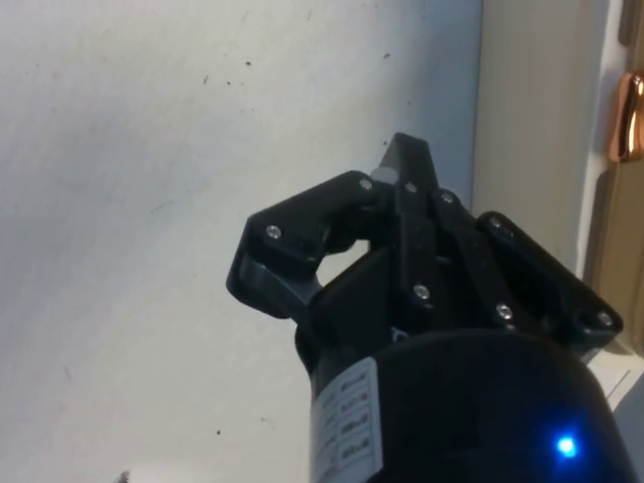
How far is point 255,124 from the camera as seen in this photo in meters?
0.381

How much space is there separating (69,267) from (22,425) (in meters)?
0.119

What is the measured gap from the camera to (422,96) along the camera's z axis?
41.1 cm

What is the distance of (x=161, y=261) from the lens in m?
0.396

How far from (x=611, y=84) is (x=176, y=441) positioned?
0.368 meters

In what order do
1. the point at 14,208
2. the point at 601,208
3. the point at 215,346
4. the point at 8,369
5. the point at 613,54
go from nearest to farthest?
the point at 613,54, the point at 601,208, the point at 14,208, the point at 8,369, the point at 215,346

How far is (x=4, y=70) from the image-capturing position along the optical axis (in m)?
0.325

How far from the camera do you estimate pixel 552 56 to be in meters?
0.328

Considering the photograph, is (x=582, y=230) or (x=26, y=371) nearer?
(x=582, y=230)

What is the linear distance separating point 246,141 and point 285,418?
22.6 cm

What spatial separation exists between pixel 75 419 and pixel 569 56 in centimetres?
37.8

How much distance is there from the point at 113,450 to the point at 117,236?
0.164m

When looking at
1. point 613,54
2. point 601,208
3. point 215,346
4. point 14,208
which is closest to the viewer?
point 613,54

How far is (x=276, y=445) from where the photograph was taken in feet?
1.616

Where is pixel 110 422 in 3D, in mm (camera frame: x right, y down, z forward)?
(-149, 119, 431)

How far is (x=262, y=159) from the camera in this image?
0.391 meters

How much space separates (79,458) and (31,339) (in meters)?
0.102

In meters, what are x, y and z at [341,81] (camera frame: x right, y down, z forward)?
(0.011, -0.109, 0.388)

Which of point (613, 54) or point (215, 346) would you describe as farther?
point (215, 346)

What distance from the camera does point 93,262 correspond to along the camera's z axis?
381 millimetres

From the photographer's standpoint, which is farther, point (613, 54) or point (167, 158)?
point (167, 158)

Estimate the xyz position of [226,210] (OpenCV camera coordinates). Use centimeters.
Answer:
(-6.3, -2.7, 39.7)

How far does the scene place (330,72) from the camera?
38.4 centimetres
